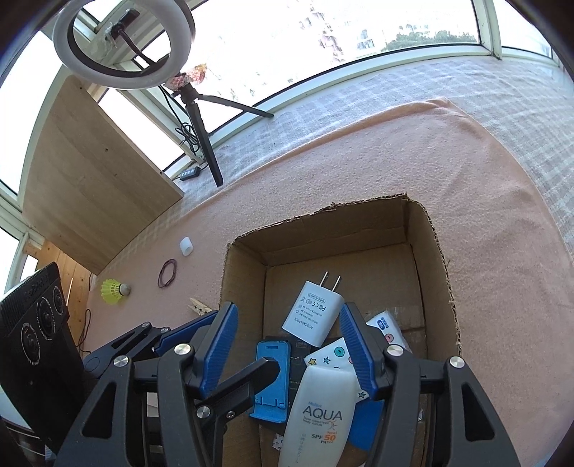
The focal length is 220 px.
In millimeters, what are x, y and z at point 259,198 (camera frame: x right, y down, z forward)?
(-39, -73, 307)

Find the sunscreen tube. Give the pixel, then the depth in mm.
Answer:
(319, 413), 119 mm

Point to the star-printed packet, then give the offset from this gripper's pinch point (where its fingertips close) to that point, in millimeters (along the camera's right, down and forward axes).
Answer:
[335, 354], offset (35, 41, 19)

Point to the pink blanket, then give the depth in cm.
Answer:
(359, 161), 25.4 cm

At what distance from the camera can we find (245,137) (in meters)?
0.419

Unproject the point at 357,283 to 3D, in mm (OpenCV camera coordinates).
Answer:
(63, 30, 192)

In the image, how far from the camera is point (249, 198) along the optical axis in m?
0.318

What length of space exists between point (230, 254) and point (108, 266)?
65.1 centimetres

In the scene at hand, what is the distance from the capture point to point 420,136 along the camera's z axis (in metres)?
0.225

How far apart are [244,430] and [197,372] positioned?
0.482 ft

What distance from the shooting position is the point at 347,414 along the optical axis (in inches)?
4.62

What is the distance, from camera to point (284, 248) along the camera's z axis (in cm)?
21.2

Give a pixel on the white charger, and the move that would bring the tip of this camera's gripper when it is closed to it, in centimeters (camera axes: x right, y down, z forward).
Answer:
[313, 315], offset (1.9, 1.6, 4.1)

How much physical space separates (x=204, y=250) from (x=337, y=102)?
1.152ft

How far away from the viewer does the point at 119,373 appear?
0.178 feet

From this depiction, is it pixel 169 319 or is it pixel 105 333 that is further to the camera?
pixel 105 333

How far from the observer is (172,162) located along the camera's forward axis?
19.89 inches

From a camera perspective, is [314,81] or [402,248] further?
[314,81]

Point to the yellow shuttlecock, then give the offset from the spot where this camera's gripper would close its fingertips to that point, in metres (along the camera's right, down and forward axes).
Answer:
[113,289], offset (-0.394, 0.054, 0.251)

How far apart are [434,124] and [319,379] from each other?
1.093 feet

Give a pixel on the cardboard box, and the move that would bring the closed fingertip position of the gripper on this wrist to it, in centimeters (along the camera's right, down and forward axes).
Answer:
(436, 251), offset (9.4, -3.5, -1.0)

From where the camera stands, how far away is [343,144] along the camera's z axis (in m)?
0.278

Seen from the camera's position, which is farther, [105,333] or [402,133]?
[105,333]
